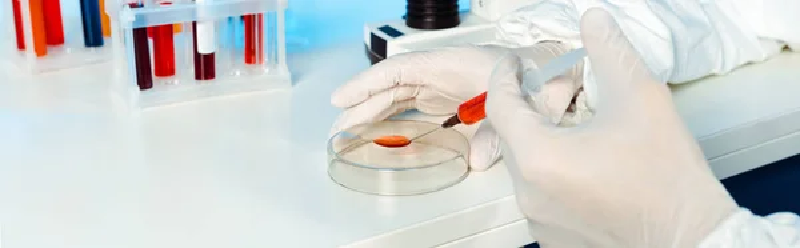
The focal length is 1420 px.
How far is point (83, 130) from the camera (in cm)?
100.8
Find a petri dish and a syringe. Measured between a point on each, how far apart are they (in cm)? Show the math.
Petri dish: at (398, 162), depth ~ 95.3 cm
Syringe: at (528, 88), depth ~ 95.5 cm
Offset in the image plane ~ 10.1 cm
Depth offset = 95.5 - 95.3 = 0.2 cm
Distance = sqrt(offset in the image plane**2 + depth offset**2) = sqrt(10.1**2 + 0.2**2) = 10.1 cm
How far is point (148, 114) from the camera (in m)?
1.036
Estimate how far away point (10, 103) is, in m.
1.053
